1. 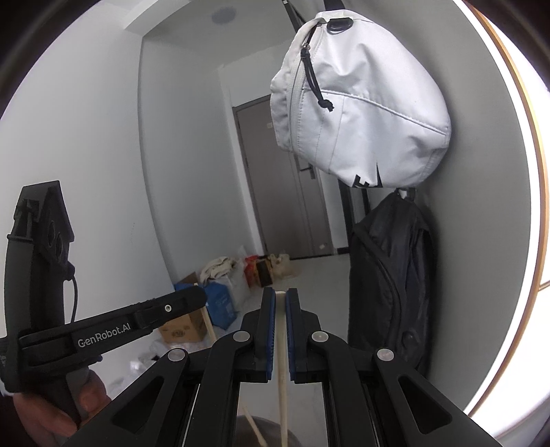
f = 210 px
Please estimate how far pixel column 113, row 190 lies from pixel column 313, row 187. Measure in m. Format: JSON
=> {"answer_m": 1.93}
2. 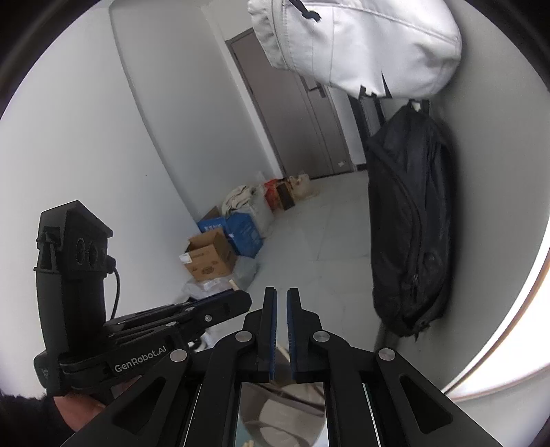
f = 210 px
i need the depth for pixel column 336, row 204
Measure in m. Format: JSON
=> {"answer_m": 1.70}
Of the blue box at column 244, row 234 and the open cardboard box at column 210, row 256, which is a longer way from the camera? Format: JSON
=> {"answer": "blue box"}
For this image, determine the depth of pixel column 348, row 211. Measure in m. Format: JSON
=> {"answer_m": 1.54}
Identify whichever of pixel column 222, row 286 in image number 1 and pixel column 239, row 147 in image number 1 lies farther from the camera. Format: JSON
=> {"answer": "pixel column 239, row 147 in image number 1"}
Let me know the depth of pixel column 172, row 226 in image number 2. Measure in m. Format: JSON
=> {"answer_m": 1.19}
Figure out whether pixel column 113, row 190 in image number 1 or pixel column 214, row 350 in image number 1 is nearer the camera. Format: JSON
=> {"answer": "pixel column 214, row 350 in image number 1"}
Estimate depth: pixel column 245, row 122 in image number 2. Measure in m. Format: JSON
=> {"answer_m": 2.03}
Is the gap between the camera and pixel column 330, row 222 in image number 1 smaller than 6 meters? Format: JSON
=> {"answer": true}
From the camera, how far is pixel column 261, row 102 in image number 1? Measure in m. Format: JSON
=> {"answer_m": 2.17}
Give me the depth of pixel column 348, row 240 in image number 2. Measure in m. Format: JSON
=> {"answer_m": 1.27}
